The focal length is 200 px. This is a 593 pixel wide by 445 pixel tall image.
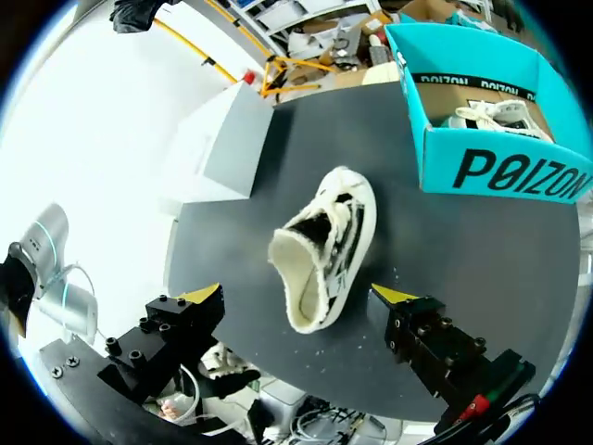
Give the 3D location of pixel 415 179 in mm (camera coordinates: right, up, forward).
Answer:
(191, 66, 273)

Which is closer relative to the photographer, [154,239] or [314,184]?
[314,184]

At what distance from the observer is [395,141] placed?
0.306 metres

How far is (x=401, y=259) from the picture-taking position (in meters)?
0.258

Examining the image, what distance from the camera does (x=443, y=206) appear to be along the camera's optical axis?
239mm

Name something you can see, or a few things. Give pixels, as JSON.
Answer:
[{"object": "teal shoebox", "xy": [504, 171]}]

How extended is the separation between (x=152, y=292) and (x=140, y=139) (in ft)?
4.061

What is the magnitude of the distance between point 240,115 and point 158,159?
127.4 cm

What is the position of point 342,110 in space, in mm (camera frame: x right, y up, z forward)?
(101, 248, 389)

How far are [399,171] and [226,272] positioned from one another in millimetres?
432

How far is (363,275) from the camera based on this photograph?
283 millimetres

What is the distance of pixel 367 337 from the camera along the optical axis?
0.816ft

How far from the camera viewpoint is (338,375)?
0.247 meters

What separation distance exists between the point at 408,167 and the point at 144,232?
1.637 metres

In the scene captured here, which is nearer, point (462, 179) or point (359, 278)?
point (462, 179)

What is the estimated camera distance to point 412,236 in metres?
0.257

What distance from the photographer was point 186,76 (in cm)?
120.5

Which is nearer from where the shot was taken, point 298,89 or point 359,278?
point 359,278
